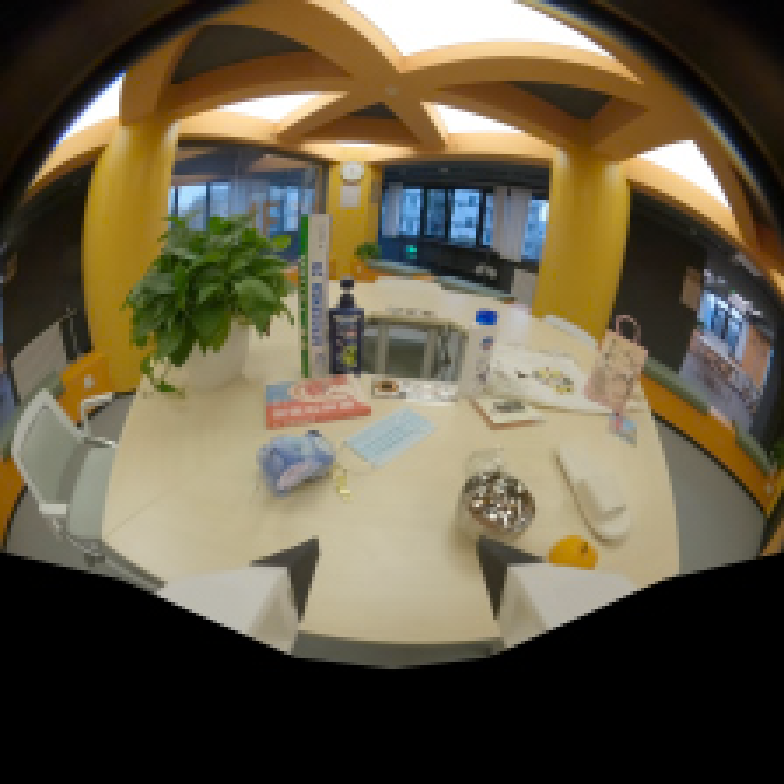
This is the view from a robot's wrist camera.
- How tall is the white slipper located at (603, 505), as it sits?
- 4 cm
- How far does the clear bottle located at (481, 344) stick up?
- 19 cm
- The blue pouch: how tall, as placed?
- 7 cm
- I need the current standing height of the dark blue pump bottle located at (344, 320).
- 22 cm
